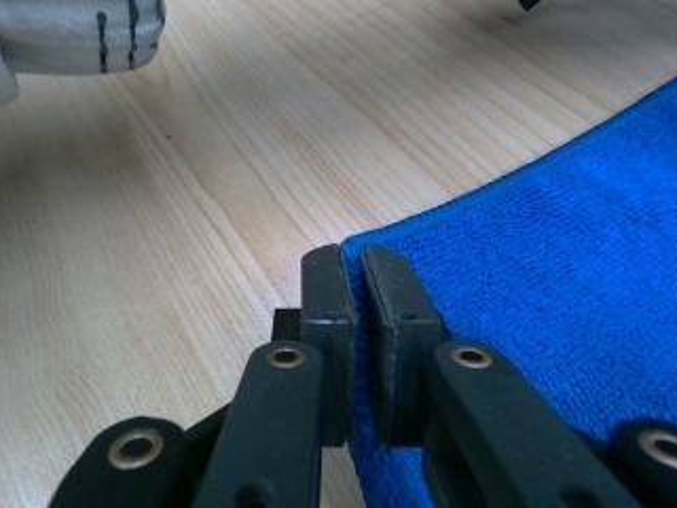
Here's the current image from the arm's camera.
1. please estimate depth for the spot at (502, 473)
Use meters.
0.051m
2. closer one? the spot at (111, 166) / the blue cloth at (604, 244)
the blue cloth at (604, 244)
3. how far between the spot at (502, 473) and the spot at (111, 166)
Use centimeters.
16.4cm
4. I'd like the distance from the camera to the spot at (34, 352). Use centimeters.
12.9cm
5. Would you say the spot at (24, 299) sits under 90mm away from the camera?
no
